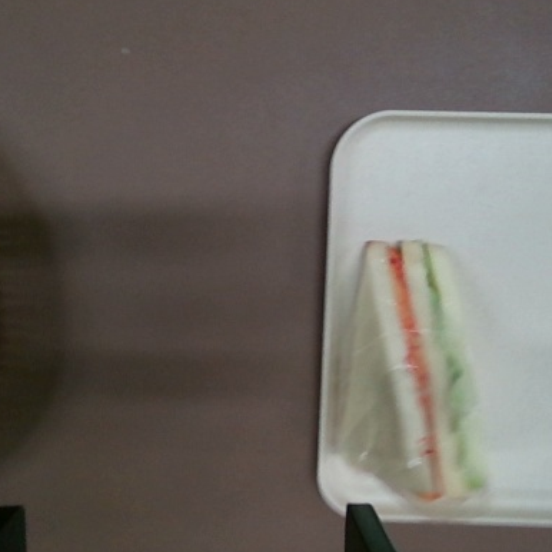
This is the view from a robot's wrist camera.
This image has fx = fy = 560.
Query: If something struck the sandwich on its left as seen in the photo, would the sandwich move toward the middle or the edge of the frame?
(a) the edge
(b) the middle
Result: a
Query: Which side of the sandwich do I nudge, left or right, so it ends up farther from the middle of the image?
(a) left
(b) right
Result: a
